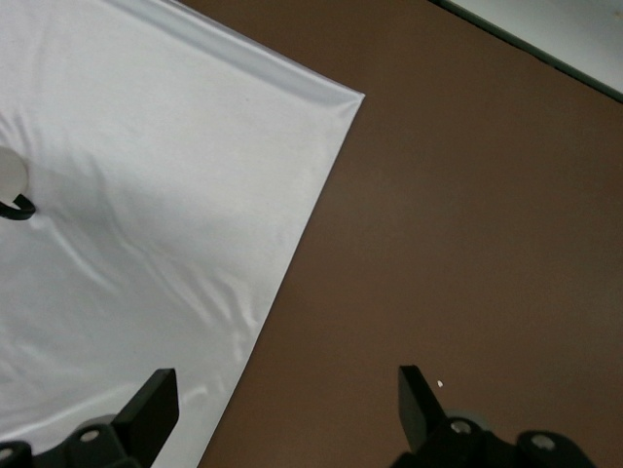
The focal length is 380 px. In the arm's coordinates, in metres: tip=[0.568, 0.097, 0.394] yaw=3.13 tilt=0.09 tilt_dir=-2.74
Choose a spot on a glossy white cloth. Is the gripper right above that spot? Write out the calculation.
Glossy white cloth: at (178, 145)
Where the gripper would land: (280, 255)
Error right in the picture ≈ -0.141 m
Error up in the picture ≈ 0.158 m
Picture right, in the arm's axes = (cos(yaw), sin(yaw)) = (cos(3.13), sin(3.13)) = (-1.000, 0.012)
Picture up, in the arm's axes = (-sin(yaw), cos(yaw)) = (-0.012, -1.000)
Move = error right × picture right + error up × picture up = -0.141 × (-1.000, 0.012) + 0.158 × (-0.012, -1.000) = (0.139, -0.160) m
Goal = tip + move = (0.568, 0.097) + (0.139, -0.160) = (0.707, -0.063) m
Distance to move = √(0.139² + (-0.160)²) = 0.212 m
Lined up (within 0.02 m)? 0.212 ≥ 0.02, so no
